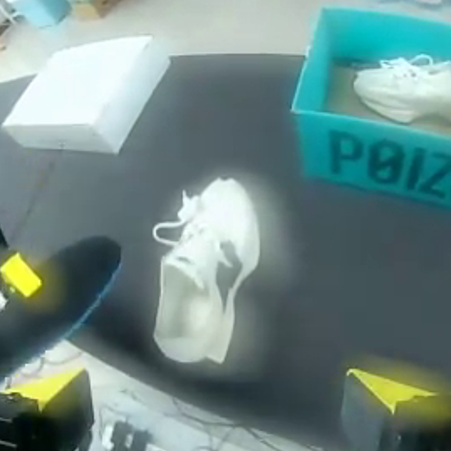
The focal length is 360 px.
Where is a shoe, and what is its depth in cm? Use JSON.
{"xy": [212, 259], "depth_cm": 46.7}
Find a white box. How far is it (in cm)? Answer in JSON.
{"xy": [86, 99], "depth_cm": 68.2}
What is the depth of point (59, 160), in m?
0.778
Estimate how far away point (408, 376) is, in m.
0.414
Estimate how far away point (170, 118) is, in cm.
71.1
